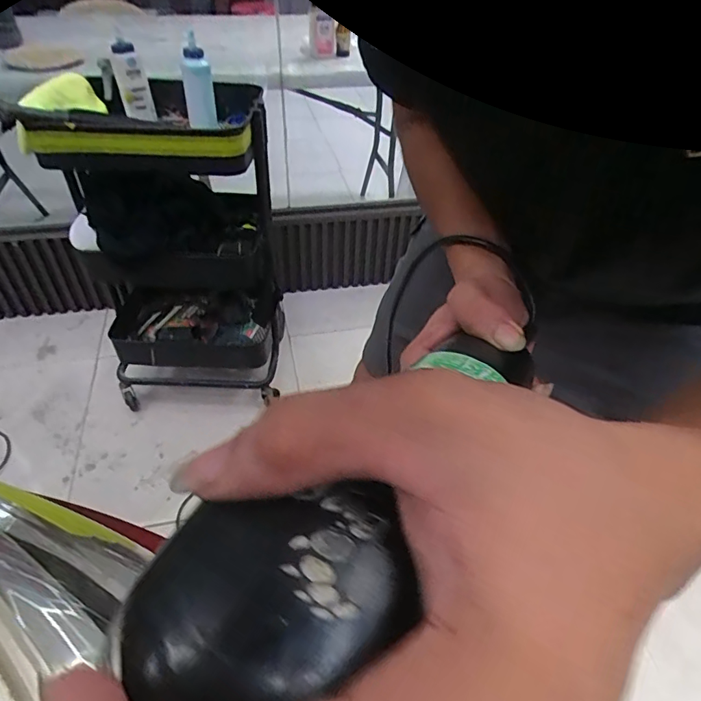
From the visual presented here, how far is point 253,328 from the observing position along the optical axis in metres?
1.380

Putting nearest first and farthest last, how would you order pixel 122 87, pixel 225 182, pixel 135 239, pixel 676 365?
pixel 676 365
pixel 122 87
pixel 135 239
pixel 225 182

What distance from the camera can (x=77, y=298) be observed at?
1.551 meters

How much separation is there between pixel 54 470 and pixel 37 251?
0.650 m

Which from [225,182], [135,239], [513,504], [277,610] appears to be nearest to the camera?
[513,504]

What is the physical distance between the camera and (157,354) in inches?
48.93

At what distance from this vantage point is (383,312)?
79.2 cm

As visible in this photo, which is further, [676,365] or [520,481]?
[676,365]

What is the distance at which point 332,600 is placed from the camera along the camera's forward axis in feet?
0.327

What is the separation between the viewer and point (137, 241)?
109.3 centimetres

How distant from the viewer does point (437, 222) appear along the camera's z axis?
0.443 meters

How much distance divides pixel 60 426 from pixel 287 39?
1339 millimetres

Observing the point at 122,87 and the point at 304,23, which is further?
the point at 304,23

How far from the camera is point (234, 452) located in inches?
4.58

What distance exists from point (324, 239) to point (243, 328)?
1.577ft

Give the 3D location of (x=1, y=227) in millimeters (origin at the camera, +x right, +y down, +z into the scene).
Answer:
(-1173, -414, 1624)

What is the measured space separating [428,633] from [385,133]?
1995 millimetres

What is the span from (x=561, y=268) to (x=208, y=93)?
897mm

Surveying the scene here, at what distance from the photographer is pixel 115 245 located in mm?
1043

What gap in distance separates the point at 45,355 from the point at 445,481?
65.40 inches

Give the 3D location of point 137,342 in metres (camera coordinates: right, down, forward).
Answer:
(-0.595, -0.023, 1.348)

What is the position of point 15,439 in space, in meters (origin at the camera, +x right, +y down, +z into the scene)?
(-0.896, 0.237, 1.293)

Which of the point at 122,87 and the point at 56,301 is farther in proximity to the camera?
the point at 56,301
